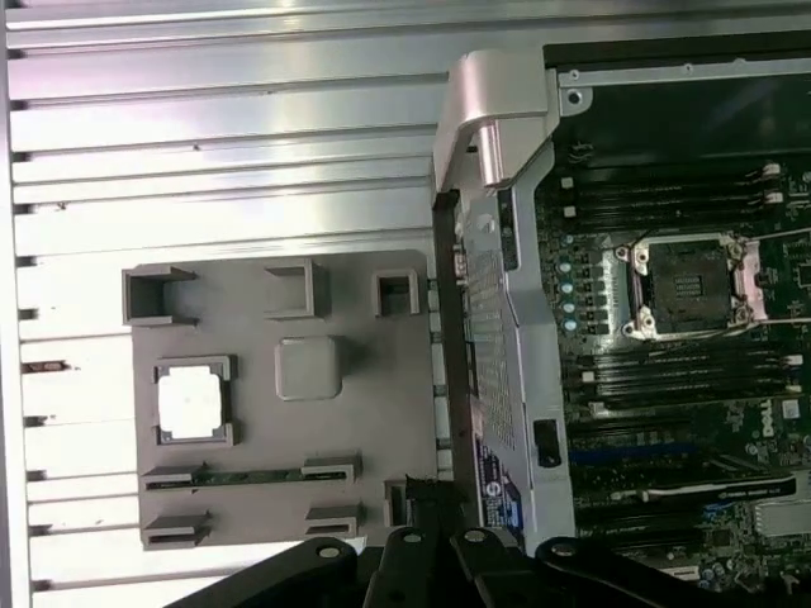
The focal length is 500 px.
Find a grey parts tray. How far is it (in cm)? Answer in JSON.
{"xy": [285, 380], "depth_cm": 22.9}
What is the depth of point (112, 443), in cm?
36.8
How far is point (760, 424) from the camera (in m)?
0.361
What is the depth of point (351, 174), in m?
0.379
